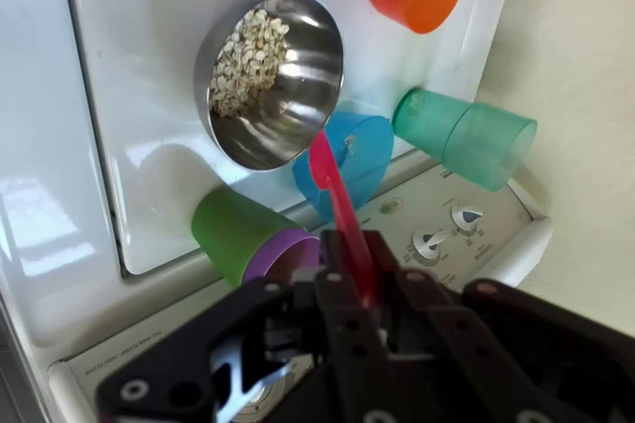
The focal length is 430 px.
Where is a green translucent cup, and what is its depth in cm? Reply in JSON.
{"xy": [474, 136], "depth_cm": 46.1}
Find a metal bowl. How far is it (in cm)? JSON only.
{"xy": [264, 137], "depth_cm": 34.5}
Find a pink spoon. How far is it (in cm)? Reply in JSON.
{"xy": [348, 222], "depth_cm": 16.8}
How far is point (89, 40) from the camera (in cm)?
26.0
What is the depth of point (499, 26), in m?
0.669
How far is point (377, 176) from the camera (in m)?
0.483
